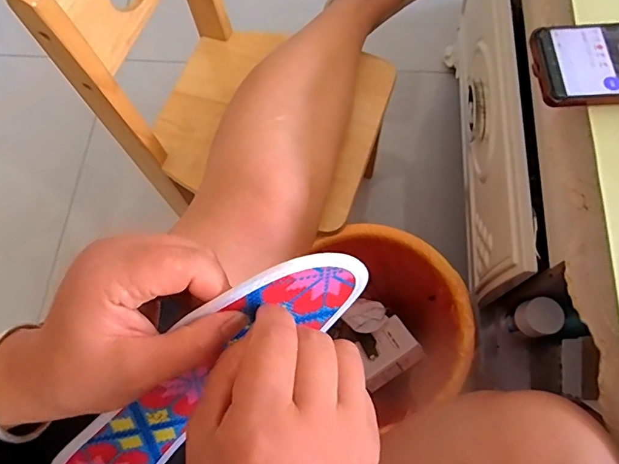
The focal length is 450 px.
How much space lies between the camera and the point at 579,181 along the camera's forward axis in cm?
37.2

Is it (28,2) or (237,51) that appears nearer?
(28,2)

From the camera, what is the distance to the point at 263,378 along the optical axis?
0.180 m

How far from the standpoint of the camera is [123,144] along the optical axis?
54.8cm

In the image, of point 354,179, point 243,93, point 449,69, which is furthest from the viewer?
point 449,69

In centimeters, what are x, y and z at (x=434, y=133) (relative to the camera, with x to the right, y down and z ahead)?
(30.0, -23.5, 107.1)

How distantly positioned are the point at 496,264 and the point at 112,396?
488 millimetres

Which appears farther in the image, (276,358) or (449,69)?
(449,69)

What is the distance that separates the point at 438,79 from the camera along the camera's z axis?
1.013 meters

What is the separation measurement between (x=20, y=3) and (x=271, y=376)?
37.9 cm

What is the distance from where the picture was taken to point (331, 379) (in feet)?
0.631

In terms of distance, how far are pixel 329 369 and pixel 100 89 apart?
15.89 inches

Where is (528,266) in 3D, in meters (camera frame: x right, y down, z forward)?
(0.247, 0.039, 0.497)

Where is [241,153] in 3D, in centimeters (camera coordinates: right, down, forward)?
(-6.9, -8.0, 46.7)

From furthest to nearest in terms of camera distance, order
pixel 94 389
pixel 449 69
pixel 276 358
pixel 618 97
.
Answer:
pixel 449 69 > pixel 618 97 > pixel 94 389 > pixel 276 358

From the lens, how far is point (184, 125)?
2.050 feet

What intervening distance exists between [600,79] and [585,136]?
0.045m

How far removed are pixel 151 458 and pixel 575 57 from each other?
44.4cm

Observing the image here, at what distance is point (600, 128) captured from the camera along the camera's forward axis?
13.84 inches

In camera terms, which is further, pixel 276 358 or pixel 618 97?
pixel 618 97

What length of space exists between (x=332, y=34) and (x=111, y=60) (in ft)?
0.888

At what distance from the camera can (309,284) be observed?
23.4cm

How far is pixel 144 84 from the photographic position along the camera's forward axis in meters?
1.006
